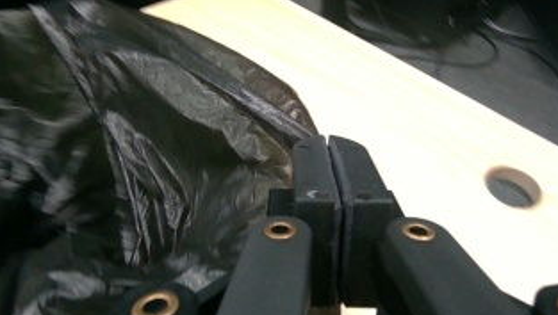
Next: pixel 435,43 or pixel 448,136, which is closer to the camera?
Pixel 448,136, by the look of it.

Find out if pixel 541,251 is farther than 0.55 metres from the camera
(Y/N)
N

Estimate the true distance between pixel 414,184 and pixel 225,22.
Best guess: 0.375 metres.

